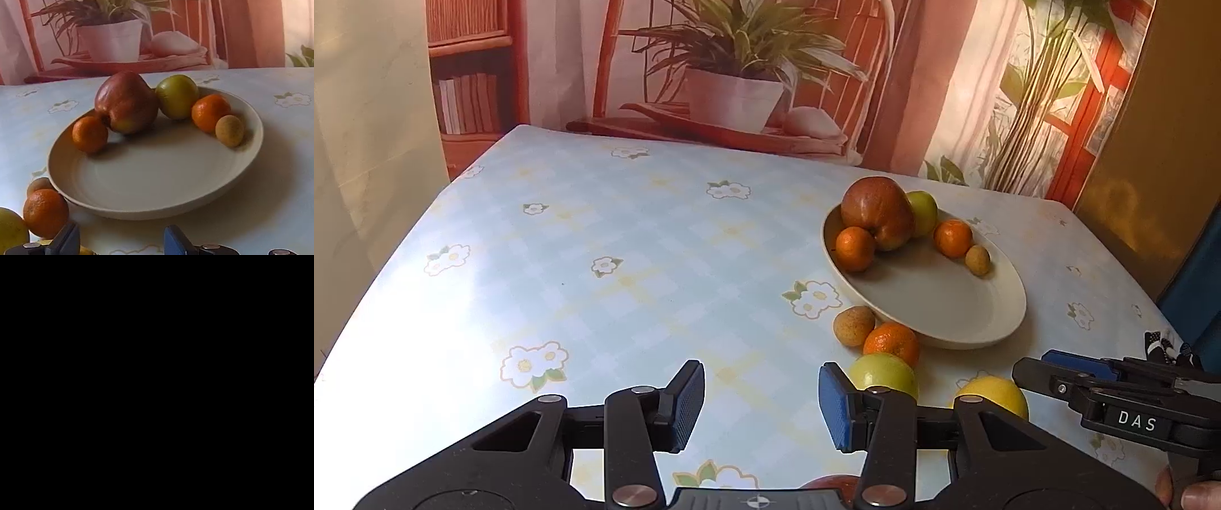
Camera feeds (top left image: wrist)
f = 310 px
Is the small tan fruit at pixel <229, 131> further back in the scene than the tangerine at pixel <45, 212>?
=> Yes
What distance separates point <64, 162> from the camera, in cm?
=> About 29.0 cm.
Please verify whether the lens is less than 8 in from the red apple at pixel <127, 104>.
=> No
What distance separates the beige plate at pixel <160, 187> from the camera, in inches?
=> About 10.1 in.
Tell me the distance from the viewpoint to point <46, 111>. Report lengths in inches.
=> Roughly 17.5 in from the viewpoint.
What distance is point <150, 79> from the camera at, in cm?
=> I'd say 47.6 cm.
